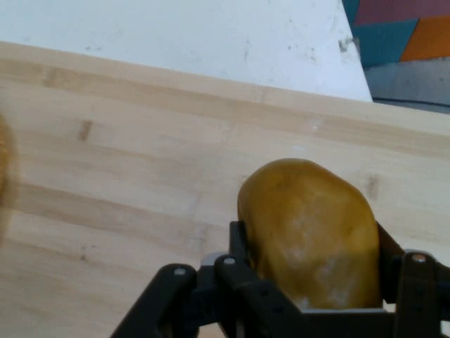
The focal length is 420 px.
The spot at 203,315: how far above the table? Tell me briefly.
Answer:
Its height is 7.7 in.
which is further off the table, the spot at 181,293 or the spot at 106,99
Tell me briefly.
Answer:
The spot at 181,293 is higher.
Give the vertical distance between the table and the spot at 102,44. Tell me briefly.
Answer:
Its height is 0.0 in.
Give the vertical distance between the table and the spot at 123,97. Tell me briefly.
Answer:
Its height is 0.6 in.
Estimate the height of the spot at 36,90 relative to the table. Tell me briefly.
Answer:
It's 0.6 in up.
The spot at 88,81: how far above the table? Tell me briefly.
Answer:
It's 0.6 in up.
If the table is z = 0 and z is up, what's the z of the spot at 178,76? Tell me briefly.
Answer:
It's 0.6 in up.
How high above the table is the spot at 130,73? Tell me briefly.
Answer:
Its height is 0.6 in.
